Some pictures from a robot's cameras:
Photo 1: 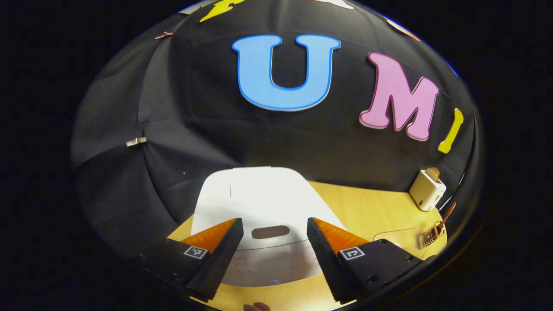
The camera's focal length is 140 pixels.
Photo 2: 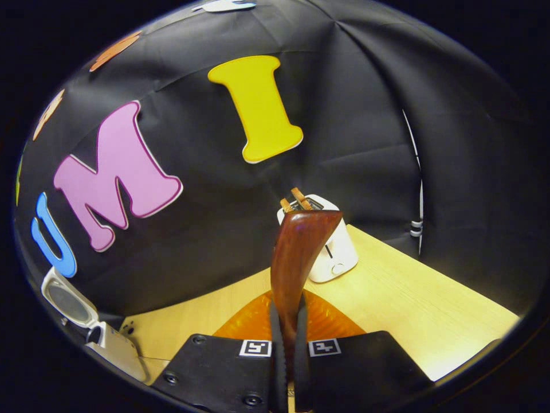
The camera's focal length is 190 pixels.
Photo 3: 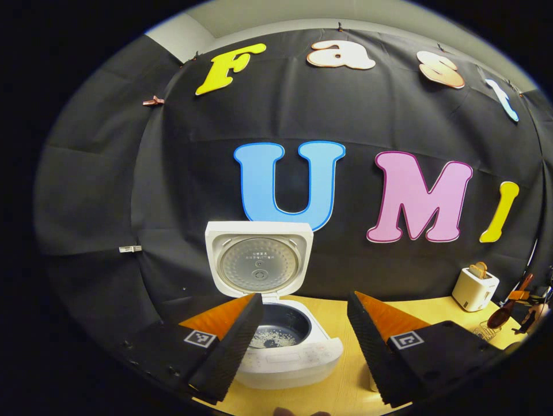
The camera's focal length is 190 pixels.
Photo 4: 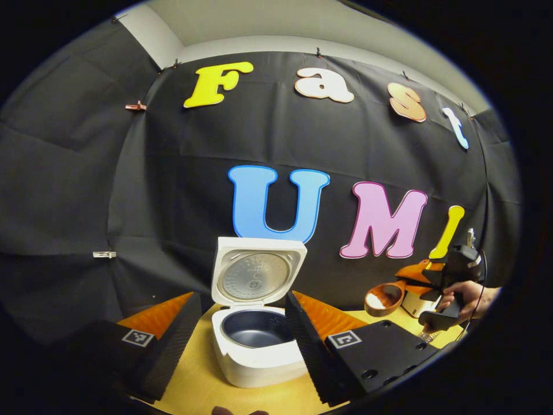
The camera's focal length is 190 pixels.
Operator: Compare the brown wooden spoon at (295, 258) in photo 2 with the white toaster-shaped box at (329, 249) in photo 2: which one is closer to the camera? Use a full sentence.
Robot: Weighing the brown wooden spoon at (295, 258) in photo 2 against the white toaster-shaped box at (329, 249) in photo 2 for camera distance, the nearer is the brown wooden spoon.
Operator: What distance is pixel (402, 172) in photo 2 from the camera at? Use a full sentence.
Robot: Measured from the camera, pixel (402, 172) in photo 2 is 42.1 centimeters away.
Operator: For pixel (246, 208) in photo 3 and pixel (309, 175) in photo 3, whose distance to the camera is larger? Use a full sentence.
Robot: Of pixel (246, 208) in photo 3 and pixel (309, 175) in photo 3, the one sitting further away is pixel (246, 208) in photo 3.
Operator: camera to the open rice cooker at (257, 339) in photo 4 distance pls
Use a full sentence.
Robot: The estimated depth of the open rice cooker at (257, 339) in photo 4 from the camera is 42.5 centimeters.
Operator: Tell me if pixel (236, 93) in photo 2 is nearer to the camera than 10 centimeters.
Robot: no
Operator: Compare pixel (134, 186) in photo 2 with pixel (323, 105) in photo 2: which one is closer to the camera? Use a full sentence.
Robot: Between pixel (323, 105) in photo 2 and pixel (134, 186) in photo 2, the nearer to the camera turns out to be pixel (134, 186) in photo 2.
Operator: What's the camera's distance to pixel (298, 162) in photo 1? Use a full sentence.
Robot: Pixel (298, 162) in photo 1 lies at roughly 52.9 centimeters from the camera.
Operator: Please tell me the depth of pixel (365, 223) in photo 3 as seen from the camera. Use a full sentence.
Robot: Pixel (365, 223) in photo 3 appears at a camera distance of 48.9 centimeters.
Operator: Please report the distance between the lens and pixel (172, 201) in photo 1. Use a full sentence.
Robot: The estimated depth of pixel (172, 201) in photo 1 from the camera is 56.2 centimeters.
